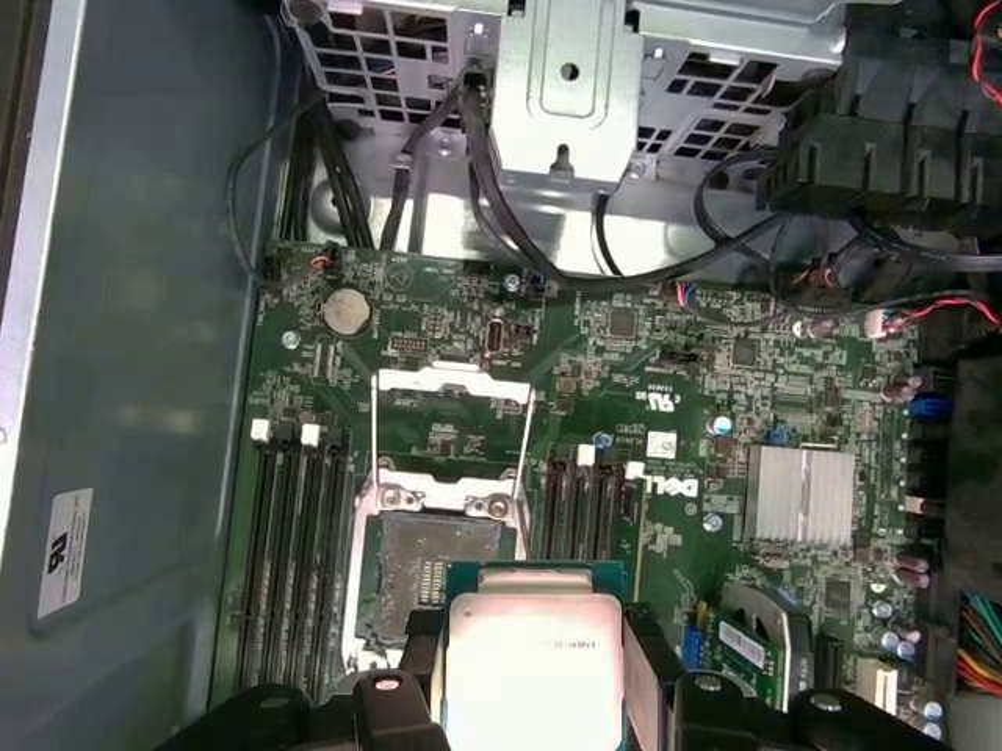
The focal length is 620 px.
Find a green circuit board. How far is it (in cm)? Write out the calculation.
Position in the image: (623, 371)
Edge pixels: (236, 476), (900, 480)
Size in the image = sqrt((900 - 236)^2 + (480 - 476)^2) = 664 px
Real size ≈ 30.0 cm
Depth = focal length * real size / size in the image = 620 * 30.0 / 664 = 28.0 cm
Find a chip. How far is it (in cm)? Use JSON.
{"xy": [746, 348], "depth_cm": 28.5}
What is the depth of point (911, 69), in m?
0.212
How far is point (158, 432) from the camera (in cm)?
20.0
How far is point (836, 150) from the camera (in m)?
0.215
